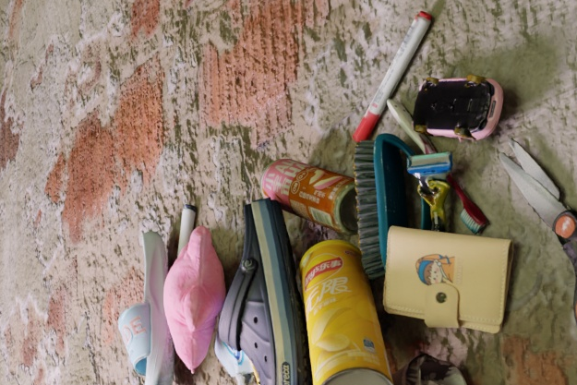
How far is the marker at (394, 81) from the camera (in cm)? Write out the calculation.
Edges: (428, 12), (358, 142)
True size parallel to the image plane ≈ 14.9 cm
Apparent size = √((428 - 358)² + (142 - 12)²) = 148 px
Focal length ≈ 850 px
Depth = focal length × true size / apparent size = 850 × 14.9 / 148 = 85.6 cm
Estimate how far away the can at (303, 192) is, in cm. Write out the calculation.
Edges: (261, 178), (356, 208)
True size parallel to the image plane ≈ 10.7 cm
Apparent size = √((356 - 261)² + (208 - 178)²) = 100 px
Depth = focal length × true size / apparent size = 850 × 10.7 / 100 = 91.0 cm
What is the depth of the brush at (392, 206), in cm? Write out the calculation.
Edges: (369, 140), (381, 277)
True size parallel to the image plane ≈ 13.3 cm
Apparent size = √((381 - 369)² + (277 - 140)²) = 138 px
Depth = focal length × true size / apparent size = 850 × 13.3 / 138 = 81.9 cm
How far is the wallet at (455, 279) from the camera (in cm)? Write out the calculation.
Edges: (384, 273), (508, 288)
True size parallel to the image plane ≈ 11.0 cm
Apparent size = √((508 - 384)² + (288 - 273)²) = 125 px
Depth = focal length × true size / apparent size = 850 × 11.0 / 125 = 74.8 cm
